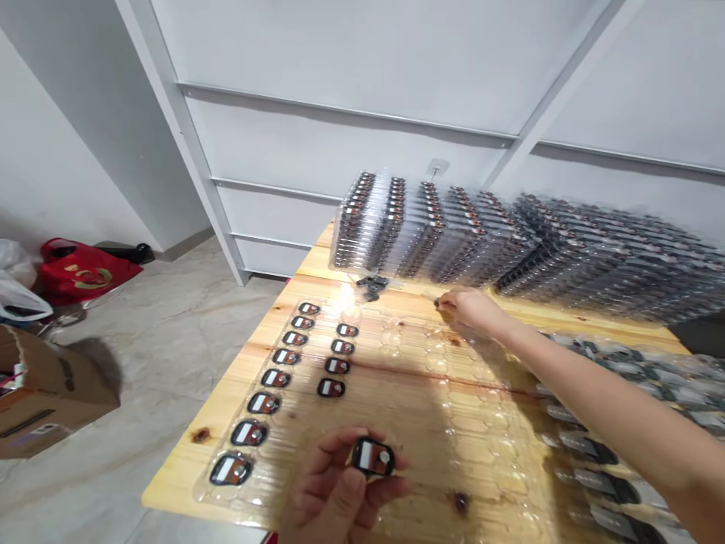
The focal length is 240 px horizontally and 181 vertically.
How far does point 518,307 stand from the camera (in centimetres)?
50.7

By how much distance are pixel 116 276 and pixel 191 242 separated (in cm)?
42.7

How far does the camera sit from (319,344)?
1.154 feet

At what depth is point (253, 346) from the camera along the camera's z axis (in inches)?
13.60

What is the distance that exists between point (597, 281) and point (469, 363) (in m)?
0.309

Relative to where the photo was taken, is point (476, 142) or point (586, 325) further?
point (476, 142)

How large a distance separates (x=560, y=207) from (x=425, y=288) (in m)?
0.376

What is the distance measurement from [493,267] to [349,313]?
0.952 ft

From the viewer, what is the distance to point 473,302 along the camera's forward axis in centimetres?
36.6

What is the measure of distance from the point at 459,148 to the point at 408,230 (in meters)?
0.462

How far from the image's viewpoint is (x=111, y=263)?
1.182 meters

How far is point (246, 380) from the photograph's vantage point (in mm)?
302

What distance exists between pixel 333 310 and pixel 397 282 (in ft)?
0.539

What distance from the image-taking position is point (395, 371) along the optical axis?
34.3 cm

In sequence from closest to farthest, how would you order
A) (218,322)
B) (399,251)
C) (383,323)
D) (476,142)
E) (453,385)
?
(453,385)
(383,323)
(399,251)
(476,142)
(218,322)

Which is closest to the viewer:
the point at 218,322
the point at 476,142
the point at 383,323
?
the point at 383,323

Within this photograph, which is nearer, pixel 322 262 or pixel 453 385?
pixel 453 385

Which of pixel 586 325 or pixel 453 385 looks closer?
pixel 453 385

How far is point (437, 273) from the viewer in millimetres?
505

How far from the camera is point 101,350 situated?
3.281ft

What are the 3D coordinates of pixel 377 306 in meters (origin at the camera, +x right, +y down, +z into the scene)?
(0.026, 0.082, 0.437)

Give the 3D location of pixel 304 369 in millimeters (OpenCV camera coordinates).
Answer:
(-78, 171, 317)

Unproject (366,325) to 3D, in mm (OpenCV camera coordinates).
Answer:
(7, 118, 397)
